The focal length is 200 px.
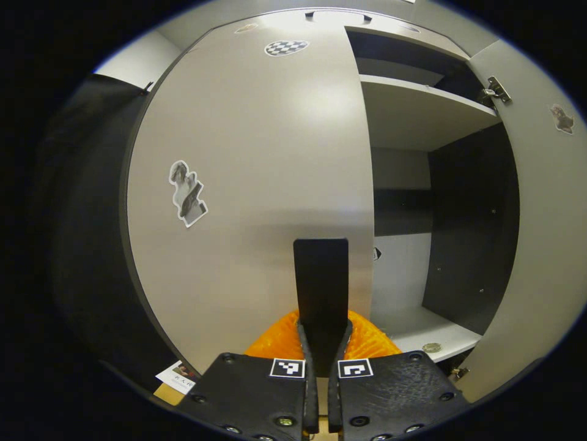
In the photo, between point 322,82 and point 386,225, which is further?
point 386,225

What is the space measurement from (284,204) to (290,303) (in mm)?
96

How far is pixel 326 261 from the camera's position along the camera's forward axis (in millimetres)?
114

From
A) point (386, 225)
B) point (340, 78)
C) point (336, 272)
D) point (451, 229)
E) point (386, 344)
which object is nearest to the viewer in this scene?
point (386, 344)

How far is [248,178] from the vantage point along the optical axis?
0.505 ft

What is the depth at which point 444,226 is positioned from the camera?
13.84 inches

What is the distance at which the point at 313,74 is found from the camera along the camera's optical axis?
0.14 meters

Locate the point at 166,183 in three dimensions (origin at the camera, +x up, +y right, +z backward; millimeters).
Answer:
(41, -127, -161)

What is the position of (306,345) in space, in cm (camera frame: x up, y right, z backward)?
(-7.7, 0.4, -8.7)

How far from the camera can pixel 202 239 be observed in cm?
16.0

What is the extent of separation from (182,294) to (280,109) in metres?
0.22

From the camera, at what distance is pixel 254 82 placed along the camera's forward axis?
0.15 meters

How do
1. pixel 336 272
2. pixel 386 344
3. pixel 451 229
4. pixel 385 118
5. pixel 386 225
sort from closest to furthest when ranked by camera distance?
pixel 386 344 → pixel 336 272 → pixel 385 118 → pixel 451 229 → pixel 386 225

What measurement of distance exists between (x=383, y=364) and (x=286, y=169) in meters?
0.16

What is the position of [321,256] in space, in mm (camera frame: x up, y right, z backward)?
(-25, 17, -114)

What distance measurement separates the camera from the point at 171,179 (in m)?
0.16

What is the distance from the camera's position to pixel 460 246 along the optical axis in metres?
0.28

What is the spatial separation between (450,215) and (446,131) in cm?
20.5

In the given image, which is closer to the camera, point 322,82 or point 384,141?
point 322,82

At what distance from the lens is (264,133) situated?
0.15m

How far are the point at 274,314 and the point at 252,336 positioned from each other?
4.5 centimetres

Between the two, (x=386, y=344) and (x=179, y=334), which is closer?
(x=386, y=344)

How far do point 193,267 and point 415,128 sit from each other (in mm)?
399
